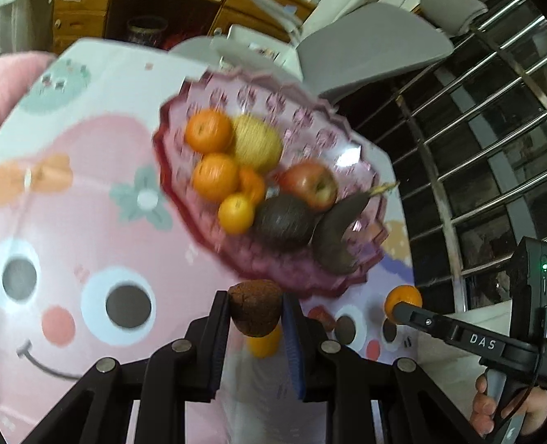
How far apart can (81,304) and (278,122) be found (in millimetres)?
307

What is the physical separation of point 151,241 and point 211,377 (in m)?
0.17

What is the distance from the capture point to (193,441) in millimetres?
154

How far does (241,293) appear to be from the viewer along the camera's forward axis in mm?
117

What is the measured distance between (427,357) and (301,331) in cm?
39.4

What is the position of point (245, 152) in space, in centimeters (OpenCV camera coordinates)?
(-2.6, -6.6, 23.4)

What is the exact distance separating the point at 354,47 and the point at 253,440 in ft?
2.62

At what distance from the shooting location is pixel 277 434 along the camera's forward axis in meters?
0.19

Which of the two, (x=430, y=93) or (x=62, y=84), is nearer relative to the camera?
(x=62, y=84)

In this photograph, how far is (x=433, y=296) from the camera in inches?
18.10

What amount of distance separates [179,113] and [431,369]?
50.7 cm

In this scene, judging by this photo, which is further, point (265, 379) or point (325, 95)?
point (325, 95)

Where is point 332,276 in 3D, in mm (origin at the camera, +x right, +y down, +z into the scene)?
(55, 49, 226)

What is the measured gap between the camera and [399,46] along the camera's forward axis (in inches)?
16.43

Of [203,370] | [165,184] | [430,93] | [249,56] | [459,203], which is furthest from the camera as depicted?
[430,93]

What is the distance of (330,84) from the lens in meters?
0.52

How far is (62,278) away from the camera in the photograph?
0.15 meters

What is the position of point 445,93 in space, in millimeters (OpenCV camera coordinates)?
(485, -361, 511)

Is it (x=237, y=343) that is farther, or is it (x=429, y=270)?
(x=429, y=270)

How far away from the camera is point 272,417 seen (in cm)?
19.9

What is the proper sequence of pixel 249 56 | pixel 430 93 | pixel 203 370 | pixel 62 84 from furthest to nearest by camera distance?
pixel 430 93, pixel 249 56, pixel 62 84, pixel 203 370

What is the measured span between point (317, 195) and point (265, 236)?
0.09 metres

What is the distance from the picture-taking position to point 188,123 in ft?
0.68
